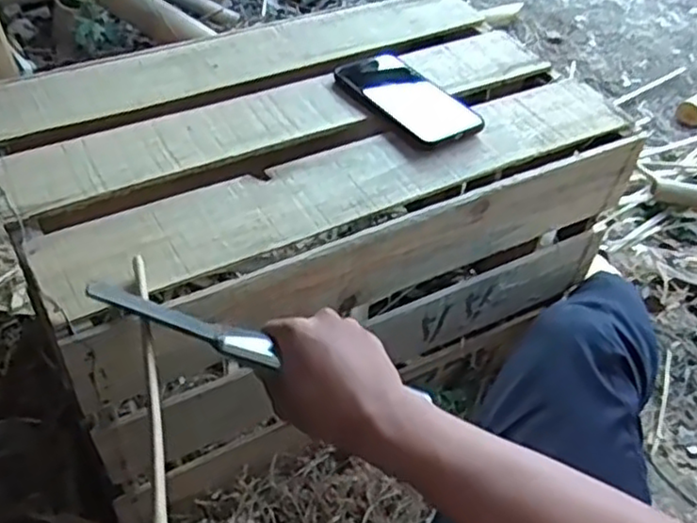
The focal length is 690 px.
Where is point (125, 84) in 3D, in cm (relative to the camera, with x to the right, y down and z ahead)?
(-22.9, -18.2, 71.3)

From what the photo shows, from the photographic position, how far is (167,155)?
634 millimetres

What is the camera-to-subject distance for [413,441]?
17.39 inches

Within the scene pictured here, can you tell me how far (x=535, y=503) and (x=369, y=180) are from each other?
1.065ft

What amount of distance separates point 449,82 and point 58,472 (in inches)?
24.26

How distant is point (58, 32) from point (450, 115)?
3.659 feet

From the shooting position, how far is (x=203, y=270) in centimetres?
53.7

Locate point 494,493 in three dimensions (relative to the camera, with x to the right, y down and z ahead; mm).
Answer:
(86, 136, 408)

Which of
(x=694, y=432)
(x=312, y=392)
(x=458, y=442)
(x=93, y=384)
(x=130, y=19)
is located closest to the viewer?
(x=458, y=442)

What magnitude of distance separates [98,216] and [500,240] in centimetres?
38.3

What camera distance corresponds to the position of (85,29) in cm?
138.9

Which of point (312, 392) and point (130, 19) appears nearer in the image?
point (312, 392)

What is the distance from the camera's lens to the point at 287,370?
0.494 metres

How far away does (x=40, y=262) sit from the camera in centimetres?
52.7

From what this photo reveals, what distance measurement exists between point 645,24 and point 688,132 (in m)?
0.483

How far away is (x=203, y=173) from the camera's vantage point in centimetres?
62.0

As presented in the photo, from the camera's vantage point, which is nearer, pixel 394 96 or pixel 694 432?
pixel 394 96

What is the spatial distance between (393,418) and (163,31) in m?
1.134

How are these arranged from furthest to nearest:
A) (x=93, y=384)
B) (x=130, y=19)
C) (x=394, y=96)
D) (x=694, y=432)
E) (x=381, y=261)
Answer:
(x=130, y=19), (x=694, y=432), (x=394, y=96), (x=381, y=261), (x=93, y=384)

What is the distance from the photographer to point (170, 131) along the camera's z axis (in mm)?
654

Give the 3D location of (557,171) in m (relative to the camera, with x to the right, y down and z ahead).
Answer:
(0.201, -0.087, 0.679)

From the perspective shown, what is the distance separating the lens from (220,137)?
656 millimetres
